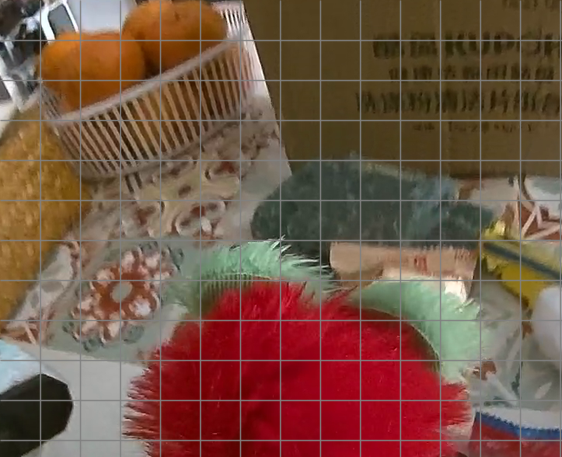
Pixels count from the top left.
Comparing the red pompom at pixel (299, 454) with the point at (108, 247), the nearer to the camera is the red pompom at pixel (299, 454).
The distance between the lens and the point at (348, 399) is 7.5 cm.
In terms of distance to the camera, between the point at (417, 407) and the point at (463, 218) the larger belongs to the point at (463, 218).
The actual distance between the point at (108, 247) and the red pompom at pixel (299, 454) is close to 29.3 cm.
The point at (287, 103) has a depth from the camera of 27.8 cm.
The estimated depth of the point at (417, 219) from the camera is 21.9 cm.
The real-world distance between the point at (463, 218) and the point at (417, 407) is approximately 18.5 cm.
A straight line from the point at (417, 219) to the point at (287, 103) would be 11.0 cm long.
